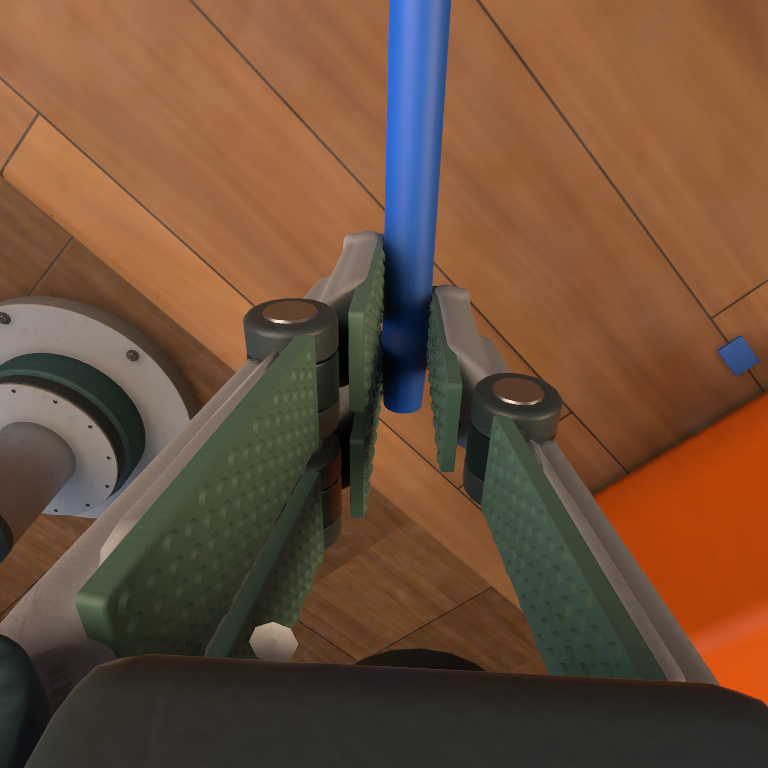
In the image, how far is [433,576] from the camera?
1.481 meters

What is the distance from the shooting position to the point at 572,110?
28.8 cm

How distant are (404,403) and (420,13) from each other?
4.49 inches

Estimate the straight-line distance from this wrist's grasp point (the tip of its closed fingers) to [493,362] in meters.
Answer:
0.033

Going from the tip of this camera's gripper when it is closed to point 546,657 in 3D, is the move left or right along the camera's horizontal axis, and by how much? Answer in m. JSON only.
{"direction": "right", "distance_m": 0.021}

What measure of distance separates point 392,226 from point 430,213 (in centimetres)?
1.2

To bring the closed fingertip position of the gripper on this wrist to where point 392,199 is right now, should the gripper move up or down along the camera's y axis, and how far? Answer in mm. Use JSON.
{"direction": "up", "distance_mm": 43}

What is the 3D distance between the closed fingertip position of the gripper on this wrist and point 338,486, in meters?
0.056

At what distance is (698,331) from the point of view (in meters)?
0.344

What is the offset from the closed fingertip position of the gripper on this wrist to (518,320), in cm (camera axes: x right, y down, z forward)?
(7.7, -2.8, 17.0)

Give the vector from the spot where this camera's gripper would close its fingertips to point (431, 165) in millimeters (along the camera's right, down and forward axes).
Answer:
(7, -50, -17)

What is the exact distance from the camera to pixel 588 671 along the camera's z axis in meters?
0.080

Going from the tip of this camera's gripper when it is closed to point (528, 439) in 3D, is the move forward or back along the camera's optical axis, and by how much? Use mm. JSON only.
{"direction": "back", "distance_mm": 56}

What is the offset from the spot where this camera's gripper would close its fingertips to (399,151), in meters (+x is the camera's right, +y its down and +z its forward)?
(-0.002, -0.053, -0.020)

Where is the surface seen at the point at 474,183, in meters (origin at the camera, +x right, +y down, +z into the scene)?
(0.050, -0.110, 0.307)

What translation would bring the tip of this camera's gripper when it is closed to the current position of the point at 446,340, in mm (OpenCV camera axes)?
(10, 0, -25)

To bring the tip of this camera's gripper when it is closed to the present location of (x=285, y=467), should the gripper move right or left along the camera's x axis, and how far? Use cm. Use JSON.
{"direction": "left", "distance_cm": 2.5}

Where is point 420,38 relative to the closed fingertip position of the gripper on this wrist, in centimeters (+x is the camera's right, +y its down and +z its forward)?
(0.3, -7.6, -3.4)

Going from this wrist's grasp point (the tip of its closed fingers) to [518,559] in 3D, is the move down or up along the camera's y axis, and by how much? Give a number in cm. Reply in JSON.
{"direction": "down", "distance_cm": 4.4}
